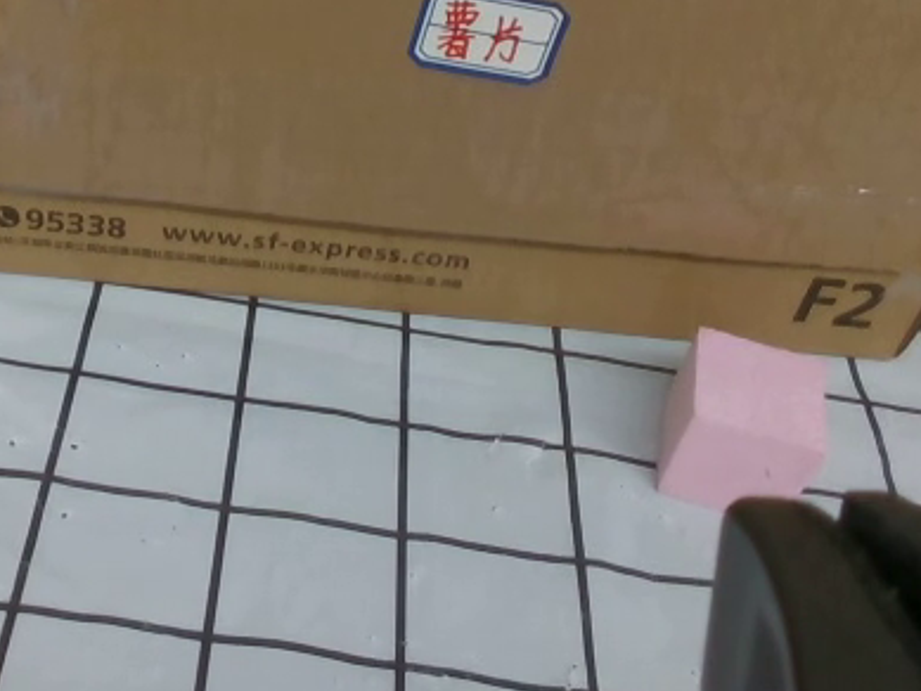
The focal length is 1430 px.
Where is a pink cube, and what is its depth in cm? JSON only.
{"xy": [742, 412], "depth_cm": 40.7}
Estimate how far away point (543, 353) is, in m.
0.465
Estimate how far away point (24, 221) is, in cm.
44.3
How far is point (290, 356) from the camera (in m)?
0.449
